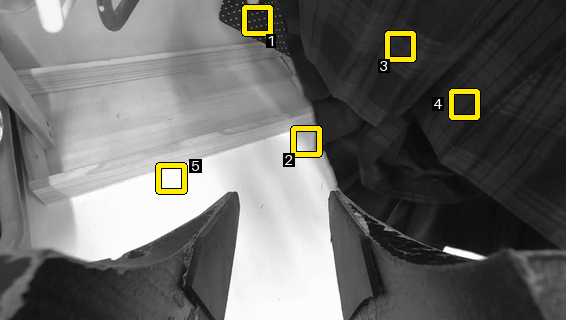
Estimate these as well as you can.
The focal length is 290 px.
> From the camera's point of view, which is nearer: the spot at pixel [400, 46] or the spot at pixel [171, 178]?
spot at pixel [400, 46]
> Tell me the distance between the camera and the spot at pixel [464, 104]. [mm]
255
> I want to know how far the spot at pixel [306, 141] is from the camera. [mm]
649
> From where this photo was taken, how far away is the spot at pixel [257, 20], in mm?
567
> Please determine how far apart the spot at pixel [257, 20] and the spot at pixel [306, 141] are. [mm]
271
